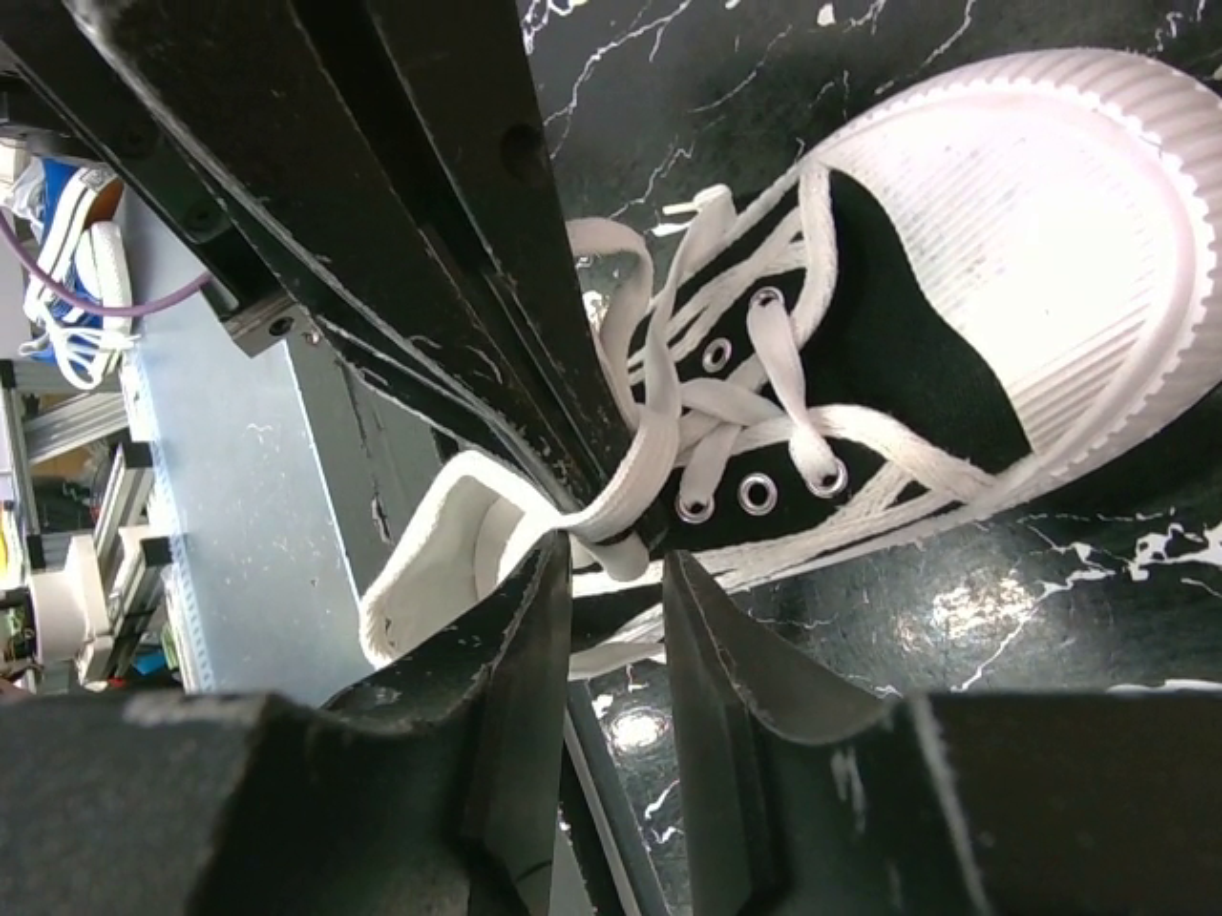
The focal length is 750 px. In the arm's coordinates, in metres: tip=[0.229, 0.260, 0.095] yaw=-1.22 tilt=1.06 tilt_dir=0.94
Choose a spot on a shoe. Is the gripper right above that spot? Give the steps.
Shoe: pixel (965, 304)
Where the gripper would land: (609, 563)
Error right in the image ≈ 0.052 m
Error up in the image ≈ 0.049 m
Image right, in the arm's axes = (cos(yaw), sin(yaw)) = (cos(-1.22), sin(-1.22)) = (0.344, -0.939)
Image up, in the arm's axes = (-sin(yaw), cos(yaw)) = (0.939, 0.344)
Move = error right · image right + error up · image up = 0.052 · (0.344, -0.939) + 0.049 · (0.939, 0.344) = (0.064, -0.032) m
Target = tip + move = (0.229, 0.260) + (0.064, -0.032) = (0.293, 0.228) m
Distance to move = √(0.064² + (-0.032)²) = 0.072 m
Lined up (within 0.02 m)? 0.072 ≥ 0.02, so no
